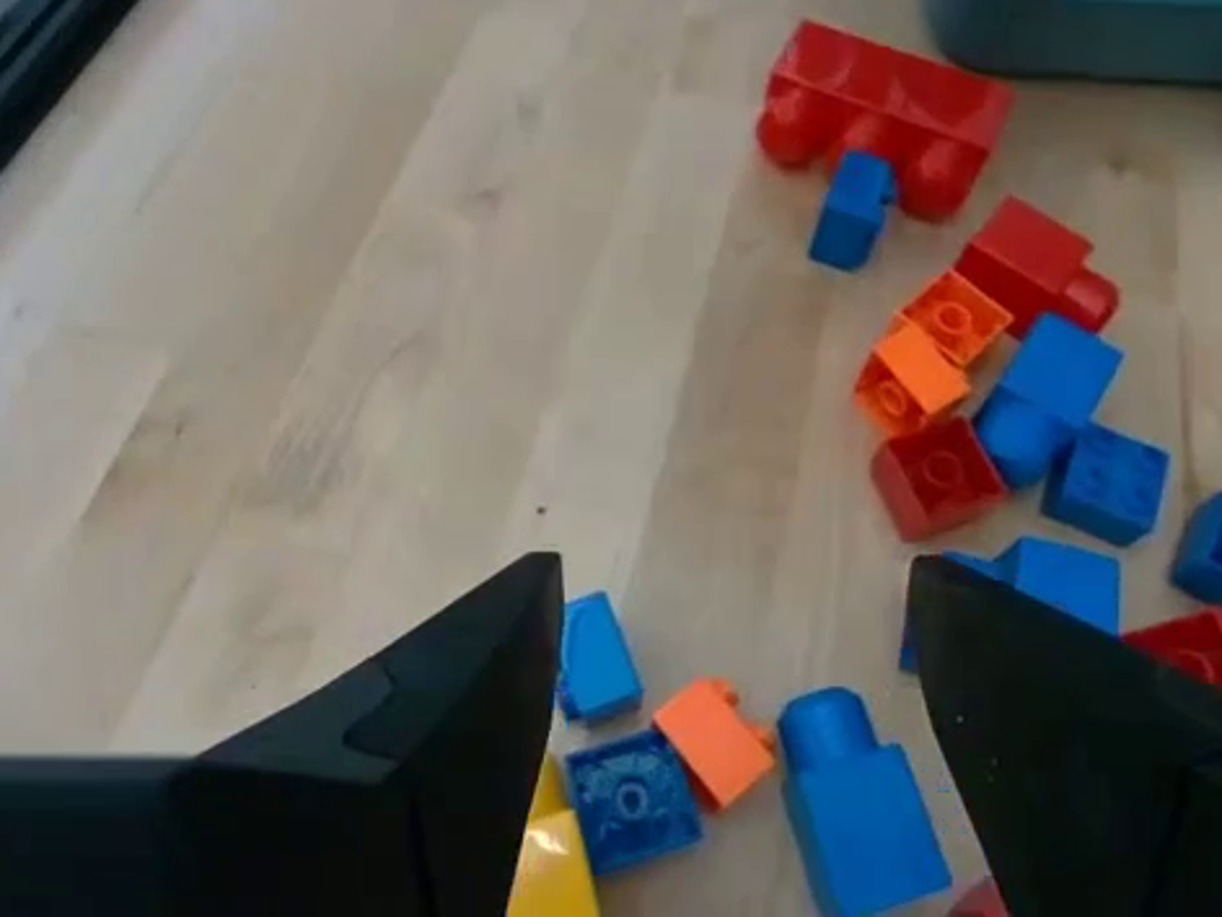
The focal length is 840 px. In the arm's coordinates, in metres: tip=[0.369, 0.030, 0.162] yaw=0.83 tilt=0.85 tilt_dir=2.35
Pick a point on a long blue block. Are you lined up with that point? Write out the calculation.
Long blue block: pixel (873, 863)
Spot straight below the gripper: (672, 769)
Error right in the picture ≈ 0.051 m
Error up in the picture ≈ -0.024 m
Picture right, in the arm's axes = (cos(yaw), sin(yaw)) = (cos(0.83), sin(0.83)) = (0.675, 0.738)
Picture up, in the arm's axes = (-sin(yaw), cos(yaw)) = (-0.738, 0.675)
Move = error right × picture right + error up × picture up = 0.051 × (0.675, 0.738) + (-0.024) × (-0.738, 0.675) = (0.052, 0.021) m
New position = tip + move = (0.369, 0.030) + (0.052, 0.021) = (0.421, 0.051) m
Distance to move = √(0.052² + 0.021²) = 0.056 m
Lined up (within 0.02 m)? 0.056 ≥ 0.02, so no
